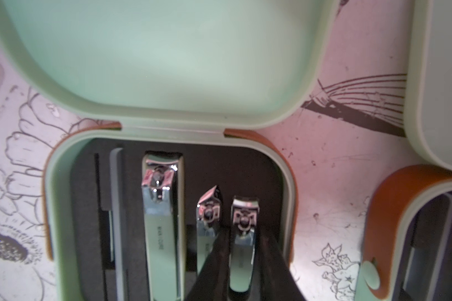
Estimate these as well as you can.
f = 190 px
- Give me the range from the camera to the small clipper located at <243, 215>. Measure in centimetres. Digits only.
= 8.7
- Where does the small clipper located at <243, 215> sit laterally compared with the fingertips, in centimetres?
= left: 0.1
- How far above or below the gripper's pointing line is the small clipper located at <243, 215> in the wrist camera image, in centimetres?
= up: 1.6
